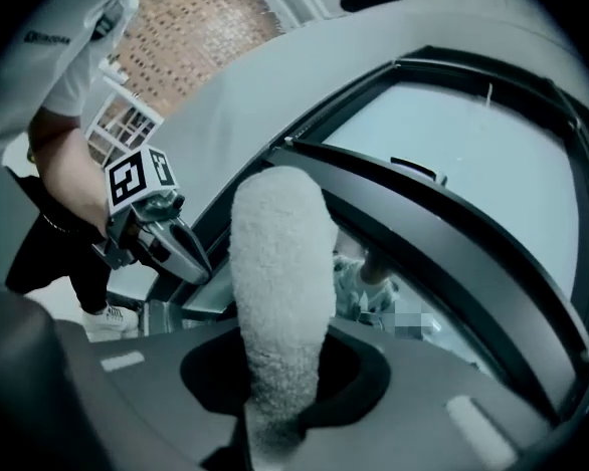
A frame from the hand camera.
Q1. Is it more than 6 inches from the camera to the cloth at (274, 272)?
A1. no

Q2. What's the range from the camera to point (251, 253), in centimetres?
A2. Around 7.0 centimetres.

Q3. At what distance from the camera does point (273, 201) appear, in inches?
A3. It's roughly 2.9 inches from the lens.

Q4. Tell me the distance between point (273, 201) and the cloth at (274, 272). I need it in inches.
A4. I get 1.4 inches.

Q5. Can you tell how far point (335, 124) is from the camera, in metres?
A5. Looks like 0.484 metres.

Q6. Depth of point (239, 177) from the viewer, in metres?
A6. Point (239, 177) sits about 0.456 metres away.

